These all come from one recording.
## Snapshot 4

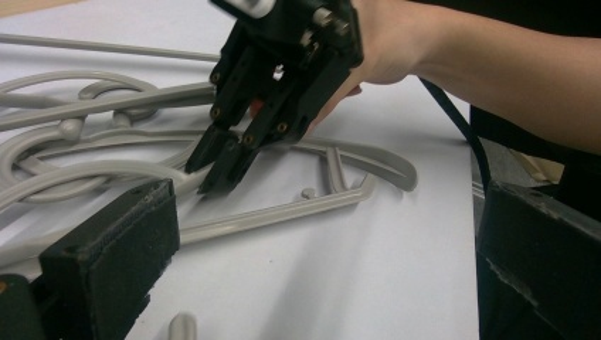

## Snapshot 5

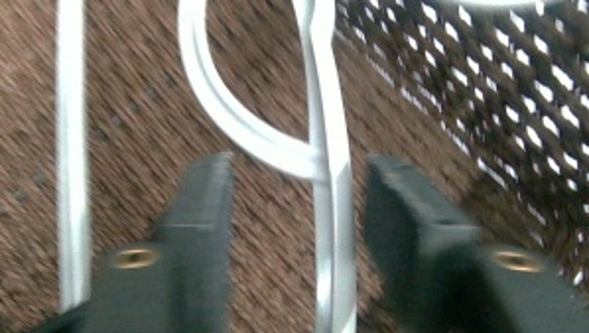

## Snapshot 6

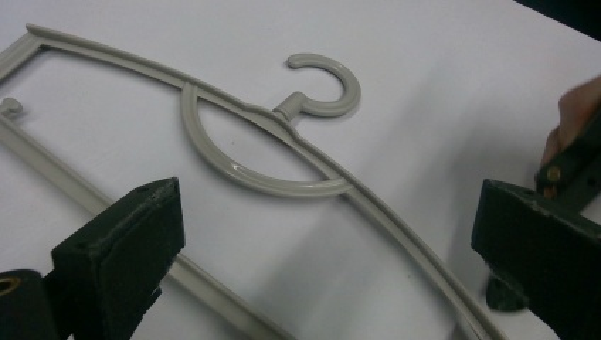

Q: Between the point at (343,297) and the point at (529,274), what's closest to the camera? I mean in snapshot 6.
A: the point at (529,274)
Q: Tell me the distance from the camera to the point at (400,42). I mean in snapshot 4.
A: 20.7 cm
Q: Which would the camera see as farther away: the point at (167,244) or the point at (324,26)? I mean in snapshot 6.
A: the point at (324,26)
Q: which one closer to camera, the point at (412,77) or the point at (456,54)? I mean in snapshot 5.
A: the point at (456,54)
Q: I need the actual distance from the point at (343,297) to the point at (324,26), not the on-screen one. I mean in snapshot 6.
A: 23.2 cm
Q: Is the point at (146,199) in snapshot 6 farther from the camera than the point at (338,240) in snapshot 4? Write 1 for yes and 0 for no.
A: 0
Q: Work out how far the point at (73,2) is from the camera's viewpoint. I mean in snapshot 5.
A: 20.9 cm
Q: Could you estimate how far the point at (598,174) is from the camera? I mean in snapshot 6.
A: 13.3 cm
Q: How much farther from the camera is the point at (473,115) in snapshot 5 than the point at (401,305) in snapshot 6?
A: 5.3 cm
